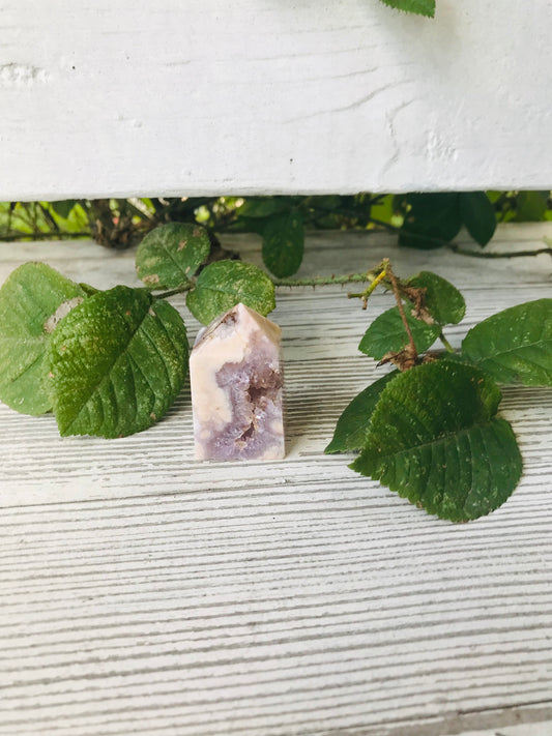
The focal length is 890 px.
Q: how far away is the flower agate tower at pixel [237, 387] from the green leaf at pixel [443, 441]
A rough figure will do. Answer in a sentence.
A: The real-world distance between the green leaf at pixel [443, 441] and the flower agate tower at pixel [237, 387] is approximately 7 centimetres.
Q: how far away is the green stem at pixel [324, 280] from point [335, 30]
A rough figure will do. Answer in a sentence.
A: The real-world distance between point [335, 30] and the green stem at pixel [324, 280] is approximately 9 centimetres.
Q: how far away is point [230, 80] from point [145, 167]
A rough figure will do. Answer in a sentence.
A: The real-world distance between point [145, 167] and point [230, 80] is approximately 5 centimetres.
